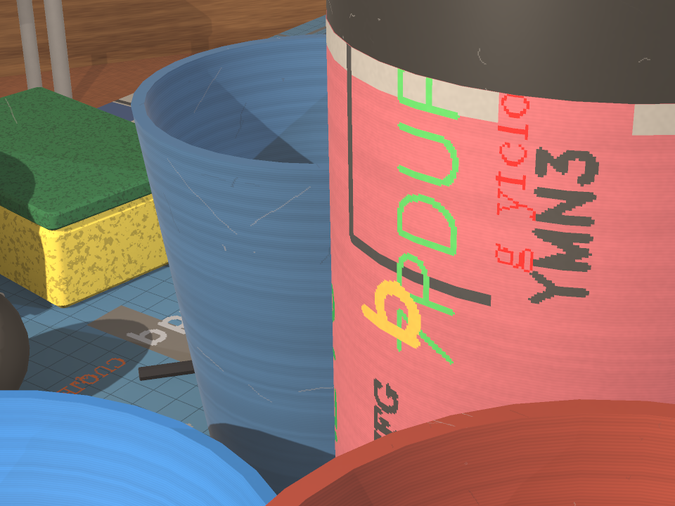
Okay, how far behind the point at (390,360) does the sponge seen at (72,199) sit, in centimeters?

Approximately 23.4 cm.

Okay, how far behind the point at (439,102) does the point at (138,377) sit, in centimeters?

Approximately 22.6 cm.

Okay, how far behind the point at (579,483) does the point at (333,427) sit, in centimeters?

Approximately 14.2 cm.

Okay, how far behind the point at (538,344) does the point at (174,400) sit, in centimeters?

Approximately 20.8 cm.

Kindly provide the distance between the point at (579,483) and the point at (333,427). Give it in centimeters.

Approximately 14.5 cm.

